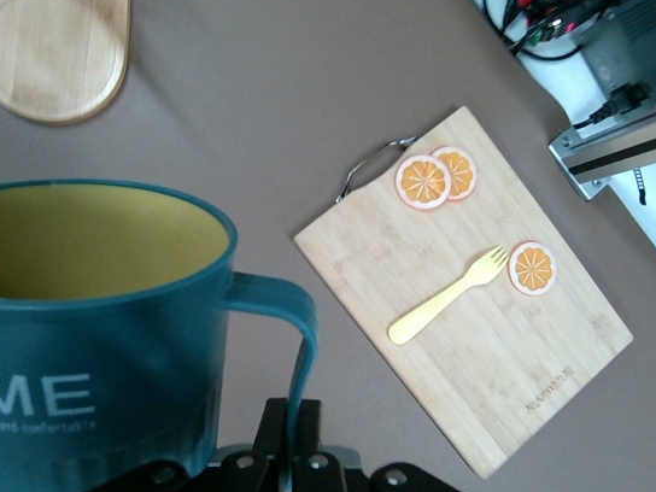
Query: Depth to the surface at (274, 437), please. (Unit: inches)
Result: Depth: 5.3 inches.
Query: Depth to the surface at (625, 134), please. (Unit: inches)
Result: Depth: 17.7 inches.
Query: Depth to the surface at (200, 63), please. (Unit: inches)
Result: Depth: 19.1 inches.
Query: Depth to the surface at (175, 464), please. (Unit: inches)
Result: Depth: 4.5 inches.
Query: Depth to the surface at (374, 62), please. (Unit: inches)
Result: Depth: 20.4 inches.
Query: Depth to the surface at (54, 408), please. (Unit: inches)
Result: Depth: 3.7 inches.
